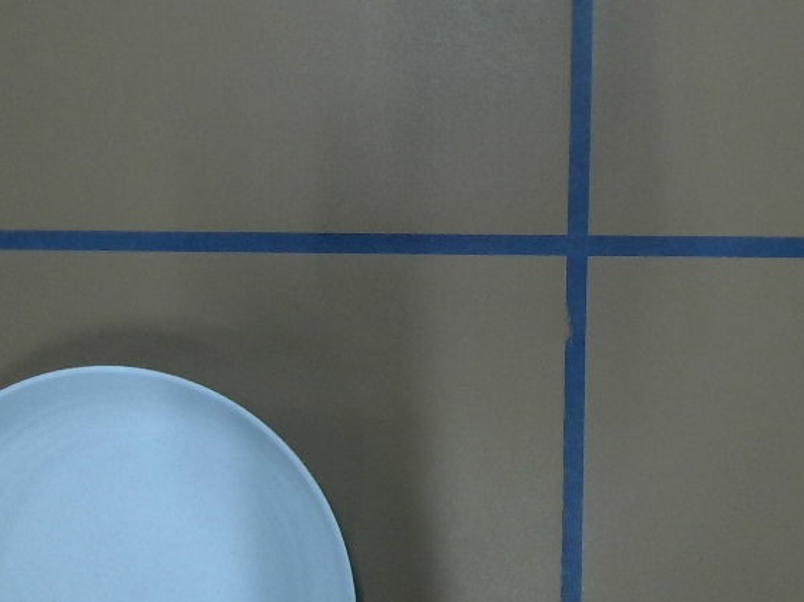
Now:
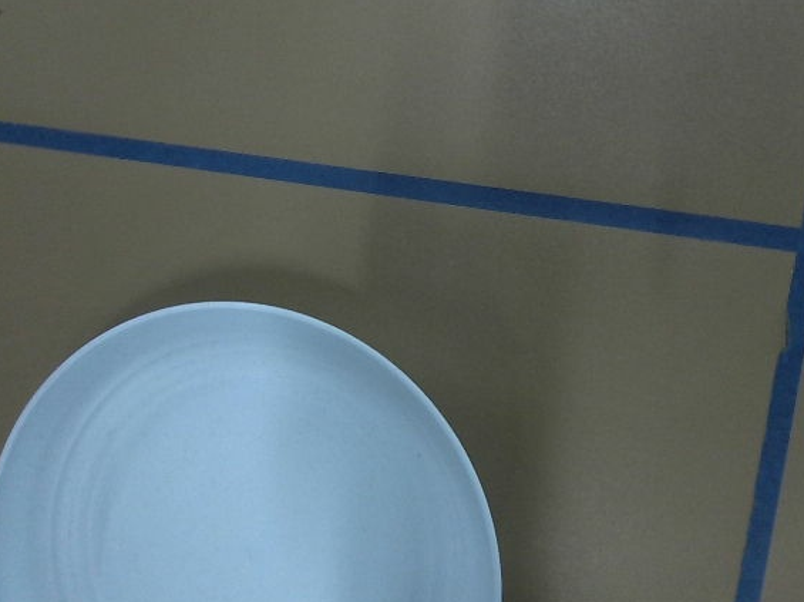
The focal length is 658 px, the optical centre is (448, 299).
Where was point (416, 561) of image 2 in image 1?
[286, 571]
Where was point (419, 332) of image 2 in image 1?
[262, 368]
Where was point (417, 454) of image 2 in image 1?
[271, 476]
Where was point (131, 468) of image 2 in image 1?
[14, 532]
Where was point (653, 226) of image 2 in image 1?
[448, 250]
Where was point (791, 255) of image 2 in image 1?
[563, 258]
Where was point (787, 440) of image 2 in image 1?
[583, 413]
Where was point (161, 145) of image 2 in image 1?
[4, 233]
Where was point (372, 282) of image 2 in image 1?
[214, 330]
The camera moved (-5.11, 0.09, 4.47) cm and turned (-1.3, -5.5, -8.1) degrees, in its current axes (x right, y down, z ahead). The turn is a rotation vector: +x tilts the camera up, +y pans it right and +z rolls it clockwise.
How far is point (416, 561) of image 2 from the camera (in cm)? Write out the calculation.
In image 1: (286, 571)
Lens distortion: small
Corrected for the turn = (286, 571) rotated by (1.3, 5.5, 8.1) degrees = (318, 528)
Disparity in x = 318 - 416 = -98 px
Pixels from centre = 318 - 448 = -130 px
Depth = (focal length × move right - pixels from centre × move ahead) / disparity = (658 × (-5.11) - (-130) × 4.47) / (-98) = (-3362.38 - (-581.1)) / (-98) = -2781.28 / (-98) = 28.4 cm
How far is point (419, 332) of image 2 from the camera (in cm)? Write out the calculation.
In image 1: (262, 368)
Lens distortion: small
Corrected for the turn = (262, 368) rotated by (1.3, 5.5, 8.1) degrees = (322, 330)
Disparity in x = 322 - 419 = -97 px
Pixels from centre = 322 - 448 = -126 px
Depth = (focal length × move right - pixels from centre × move ahead) / disparity = (658 × (-5.11) - (-126) × 4.47) / (-97) = (-3362.38 - (-563.22)) / (-97) = -2799.16 / (-97) = 28.9 cm
